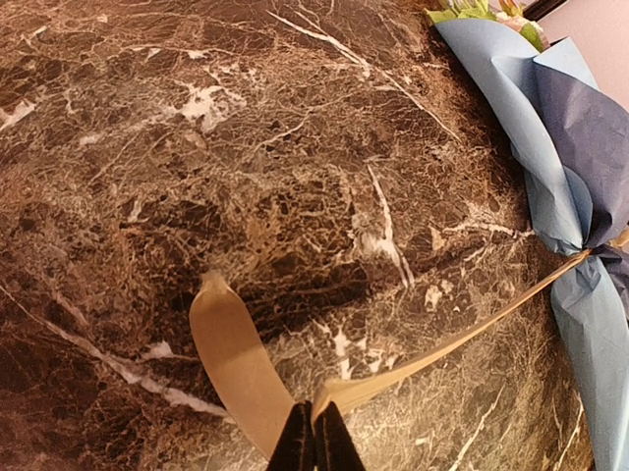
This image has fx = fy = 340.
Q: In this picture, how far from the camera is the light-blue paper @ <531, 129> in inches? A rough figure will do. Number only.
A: 8
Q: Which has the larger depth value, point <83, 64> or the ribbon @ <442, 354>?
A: ribbon @ <442, 354>
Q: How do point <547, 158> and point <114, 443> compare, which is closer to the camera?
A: point <114, 443>
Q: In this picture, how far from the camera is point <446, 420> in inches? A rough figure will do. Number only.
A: 6
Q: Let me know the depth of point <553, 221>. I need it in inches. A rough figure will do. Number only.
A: 8
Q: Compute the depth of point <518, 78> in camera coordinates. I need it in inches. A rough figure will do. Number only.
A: 8
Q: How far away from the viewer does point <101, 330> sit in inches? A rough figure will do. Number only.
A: 4
